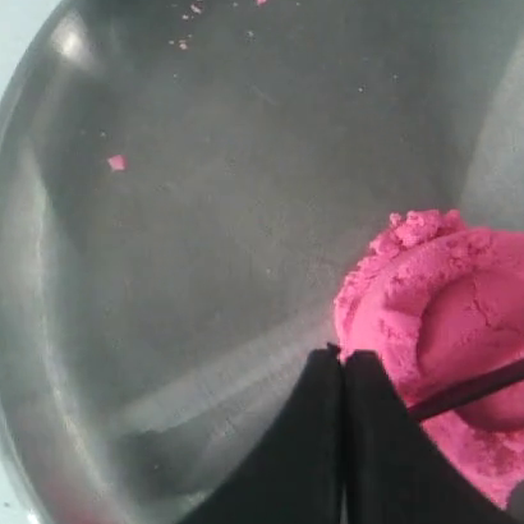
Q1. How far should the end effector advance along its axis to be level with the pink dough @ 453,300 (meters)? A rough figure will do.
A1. ~0.04 m.

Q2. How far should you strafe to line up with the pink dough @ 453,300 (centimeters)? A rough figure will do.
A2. Right 3 cm.

